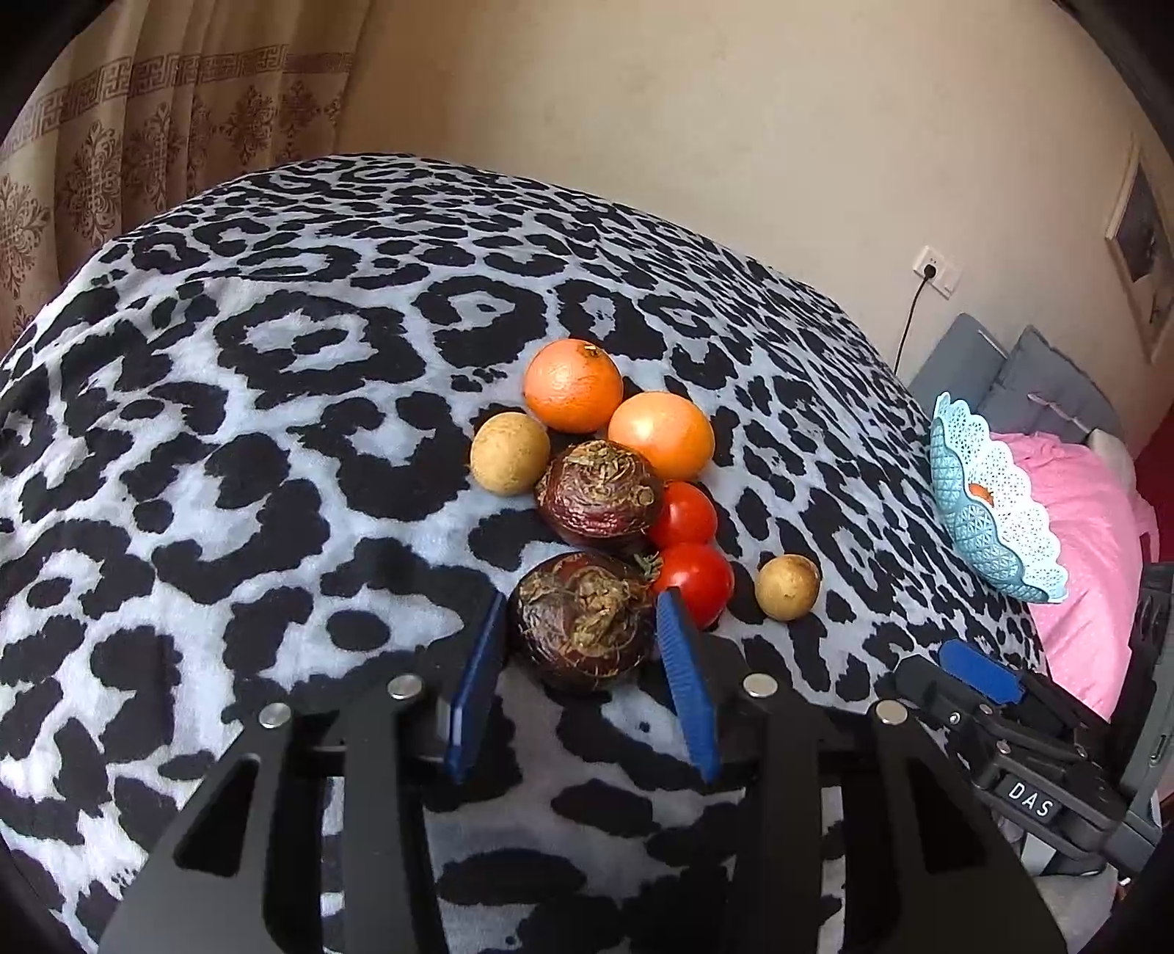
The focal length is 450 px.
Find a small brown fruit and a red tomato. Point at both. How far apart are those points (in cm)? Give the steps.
Small brown fruit: at (511, 445), depth ≈ 14.2 cm
Red tomato: at (698, 571), depth ≈ 13.3 cm
Gap across the image ≈ 7.0 cm
Depth gap = 14.2 − 13.3 = 0.9 cm
Total distance = √(gap across the image² + depth gap²) = √(7.0² + 0.9²) = 7.1 cm
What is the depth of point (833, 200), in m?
0.796
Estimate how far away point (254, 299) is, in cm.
15.6
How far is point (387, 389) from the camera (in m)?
0.164
